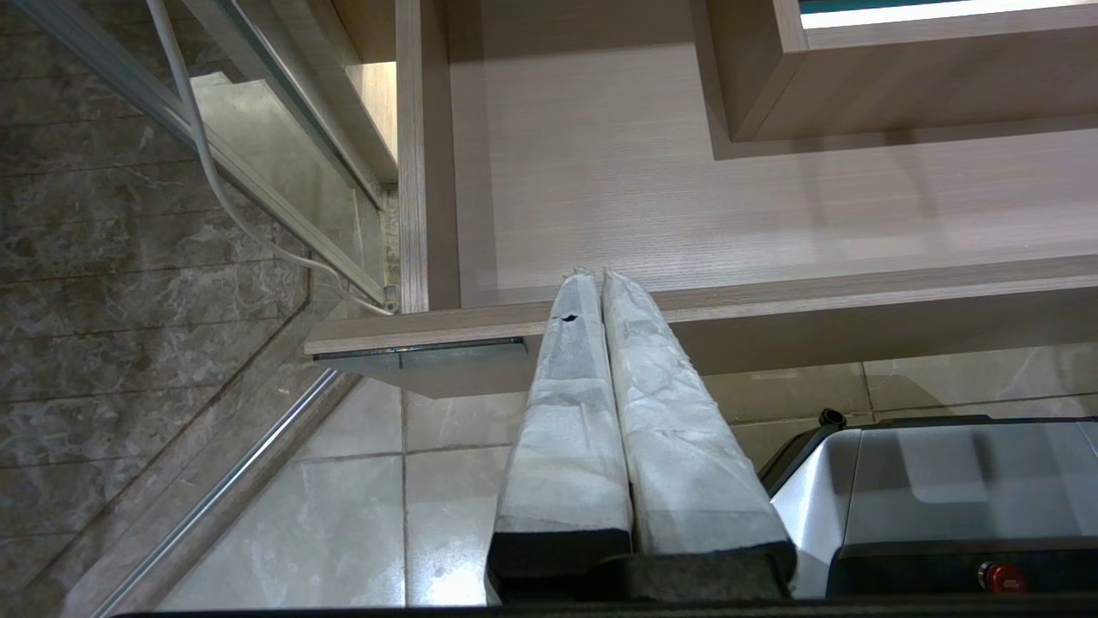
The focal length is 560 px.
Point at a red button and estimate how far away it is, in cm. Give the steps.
Location: (1000, 576)
Edge pixels: (980, 578), (1024, 578)
Size in pixels = 1024 − 980 = 44 px
Physical size ≈ 3.2 cm
Distance = focal length × physical size ÷ size in pixels = 560 × 3.2 ÷ 44 = 40.7 cm
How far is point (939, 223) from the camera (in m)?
0.488
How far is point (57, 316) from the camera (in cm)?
73.3
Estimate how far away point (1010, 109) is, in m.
0.485
